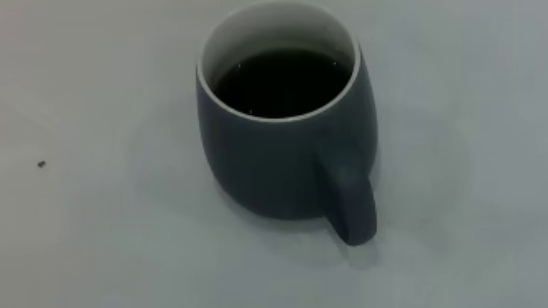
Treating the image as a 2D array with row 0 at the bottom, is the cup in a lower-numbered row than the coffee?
Yes.
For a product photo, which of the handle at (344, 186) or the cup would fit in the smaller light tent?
The handle.
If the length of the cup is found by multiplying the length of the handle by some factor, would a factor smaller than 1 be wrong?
Yes.
